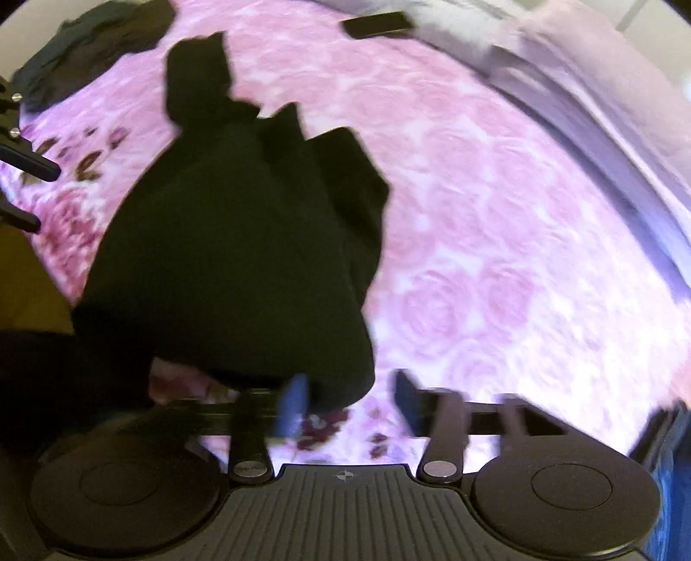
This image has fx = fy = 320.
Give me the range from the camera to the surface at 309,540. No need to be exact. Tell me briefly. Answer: It's 4 cm away.
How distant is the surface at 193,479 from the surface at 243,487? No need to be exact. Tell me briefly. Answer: 1 cm or so.
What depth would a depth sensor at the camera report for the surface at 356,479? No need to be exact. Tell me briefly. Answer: It's about 5 cm away.
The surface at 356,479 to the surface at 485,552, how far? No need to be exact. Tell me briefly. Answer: About 3 cm apart.
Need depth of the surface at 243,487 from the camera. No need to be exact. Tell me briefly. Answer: About 5 cm.
